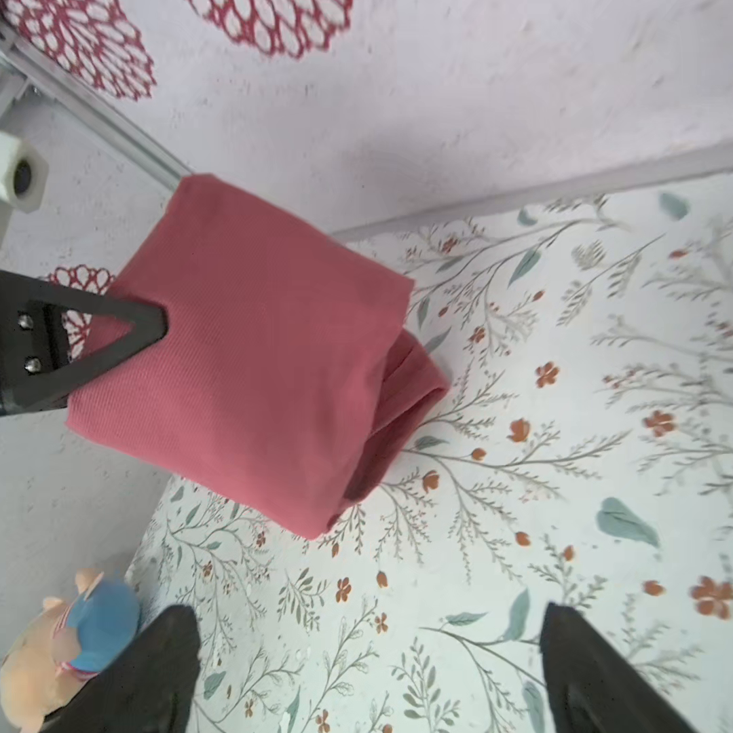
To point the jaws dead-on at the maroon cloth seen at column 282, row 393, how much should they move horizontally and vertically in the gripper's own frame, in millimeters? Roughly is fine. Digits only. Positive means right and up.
-52, -37
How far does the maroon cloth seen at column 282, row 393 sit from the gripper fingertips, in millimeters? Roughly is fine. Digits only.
178
